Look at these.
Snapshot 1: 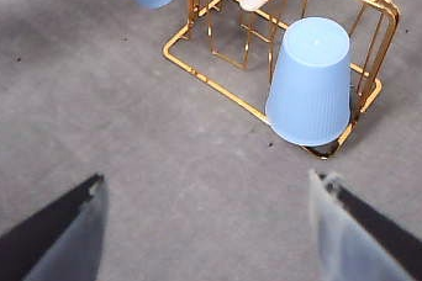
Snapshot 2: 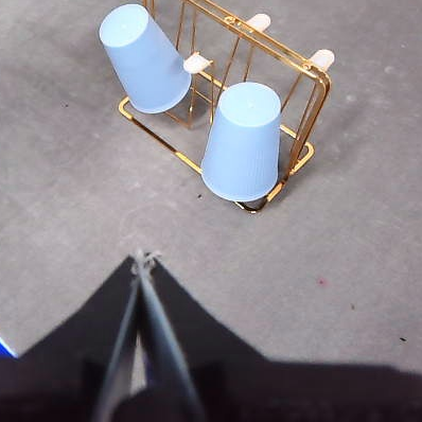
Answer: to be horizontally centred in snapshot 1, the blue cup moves left.
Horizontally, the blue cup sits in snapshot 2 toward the left.
